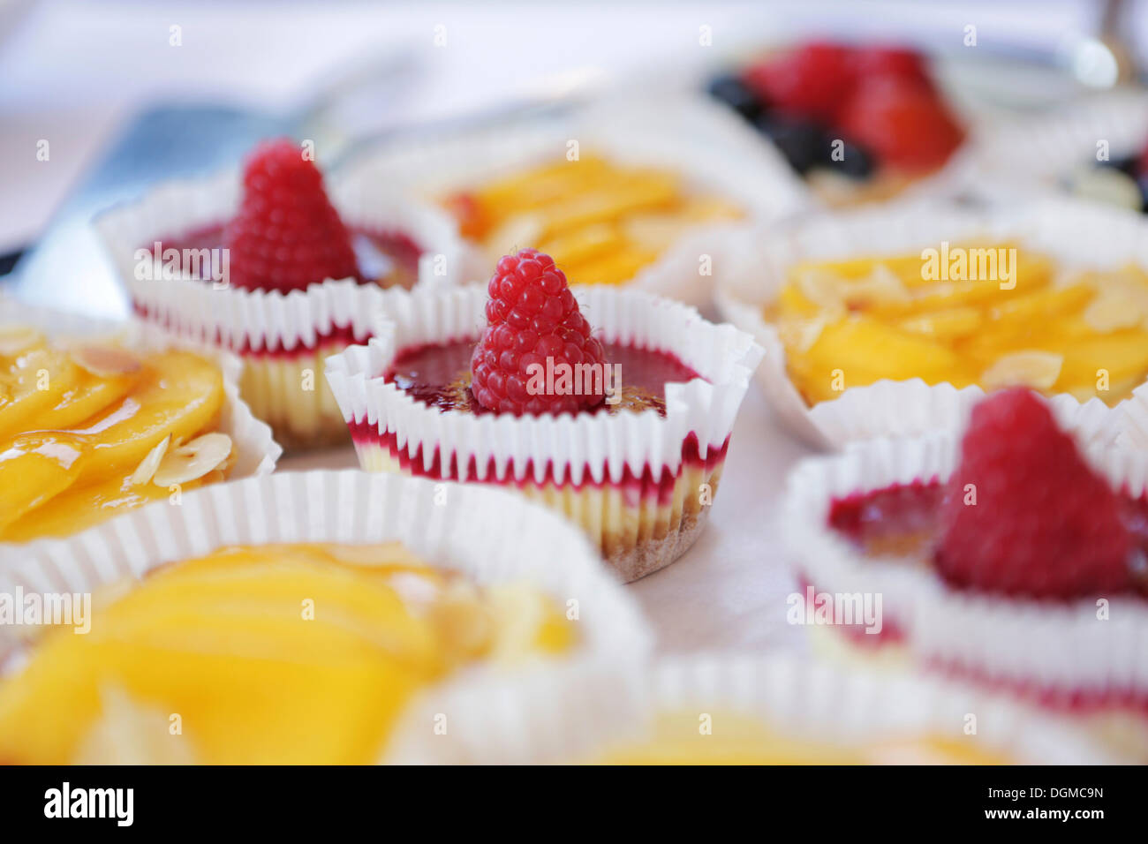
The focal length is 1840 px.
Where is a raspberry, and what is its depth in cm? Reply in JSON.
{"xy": [1030, 510], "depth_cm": 21.8}
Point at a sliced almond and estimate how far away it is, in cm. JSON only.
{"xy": [193, 459], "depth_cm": 26.6}
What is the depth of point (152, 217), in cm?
33.9
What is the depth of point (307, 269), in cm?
30.4
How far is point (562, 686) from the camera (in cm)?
20.5
